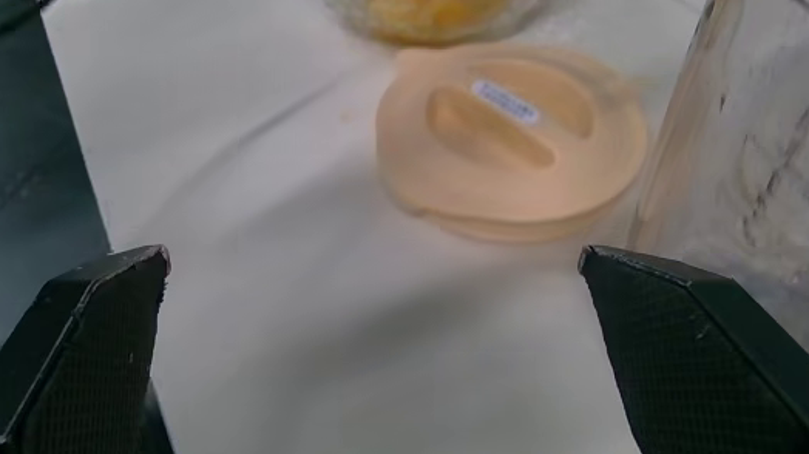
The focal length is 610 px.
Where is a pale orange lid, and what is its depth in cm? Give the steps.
Position in the image: (510, 142)
Edge pixels: (377, 142), (646, 142)
Apparent size = 646 - 377 = 269 px
True size ≈ 13.1 cm
Distance = focal length × true size / apparent size = 610 × 13.1 / 269 = 29.7 cm
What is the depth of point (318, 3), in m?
0.41
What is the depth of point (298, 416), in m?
0.23
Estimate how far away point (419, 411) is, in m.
0.23
